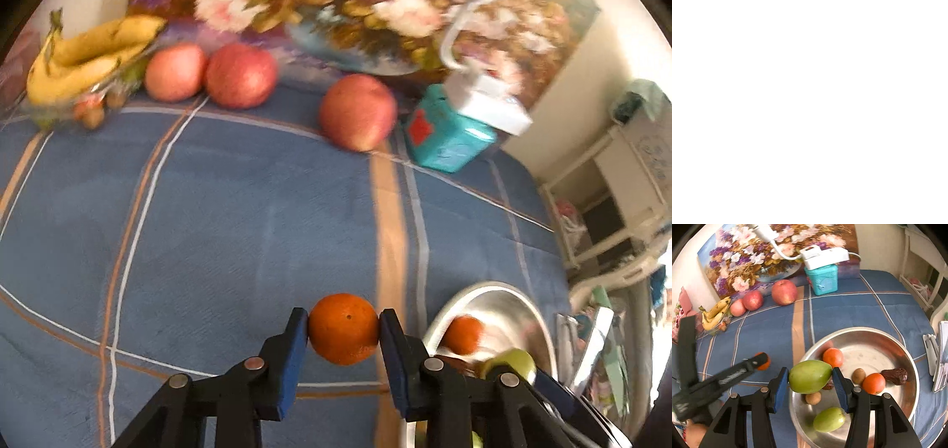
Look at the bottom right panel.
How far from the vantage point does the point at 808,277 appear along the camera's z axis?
259mm

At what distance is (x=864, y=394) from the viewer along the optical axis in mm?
67

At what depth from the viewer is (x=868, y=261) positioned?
0.290m

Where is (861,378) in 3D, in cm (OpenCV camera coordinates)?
(8.5, 6.0, 15.2)

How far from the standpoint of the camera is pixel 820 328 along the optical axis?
0.734 ft

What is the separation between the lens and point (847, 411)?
6.4cm

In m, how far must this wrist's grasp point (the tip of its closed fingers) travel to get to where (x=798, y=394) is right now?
0.060

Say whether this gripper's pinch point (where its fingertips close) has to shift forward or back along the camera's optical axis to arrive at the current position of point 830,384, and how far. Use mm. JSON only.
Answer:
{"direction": "forward", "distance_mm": 29}

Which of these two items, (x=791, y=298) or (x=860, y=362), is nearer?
(x=860, y=362)

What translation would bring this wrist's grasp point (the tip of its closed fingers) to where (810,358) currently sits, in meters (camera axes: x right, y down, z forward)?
(0.000, -0.010, 0.048)

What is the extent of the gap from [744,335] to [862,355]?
0.320m

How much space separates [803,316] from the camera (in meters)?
0.253

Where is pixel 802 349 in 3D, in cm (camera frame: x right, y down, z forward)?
(-1.4, 1.4, 21.7)

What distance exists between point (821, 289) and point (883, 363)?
9.48 inches

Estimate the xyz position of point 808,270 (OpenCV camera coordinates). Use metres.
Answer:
(-0.004, -0.185, 0.228)

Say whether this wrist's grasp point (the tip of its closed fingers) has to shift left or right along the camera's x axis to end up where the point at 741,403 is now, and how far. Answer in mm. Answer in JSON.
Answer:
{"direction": "left", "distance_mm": 54}

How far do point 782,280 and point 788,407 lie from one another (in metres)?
0.315

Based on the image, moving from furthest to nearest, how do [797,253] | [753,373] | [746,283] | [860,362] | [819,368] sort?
1. [746,283]
2. [797,253]
3. [753,373]
4. [860,362]
5. [819,368]

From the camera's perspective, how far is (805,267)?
0.245 meters

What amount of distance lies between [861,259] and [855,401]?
1.561 feet

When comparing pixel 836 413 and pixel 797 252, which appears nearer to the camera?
pixel 836 413

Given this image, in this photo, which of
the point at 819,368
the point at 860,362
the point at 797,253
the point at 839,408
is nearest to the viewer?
the point at 819,368

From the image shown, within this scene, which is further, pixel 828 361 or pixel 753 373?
pixel 753 373

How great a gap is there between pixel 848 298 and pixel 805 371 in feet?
0.793

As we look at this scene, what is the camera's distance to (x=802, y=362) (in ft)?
0.379

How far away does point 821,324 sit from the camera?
22.8cm

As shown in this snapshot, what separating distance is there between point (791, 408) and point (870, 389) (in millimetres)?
128
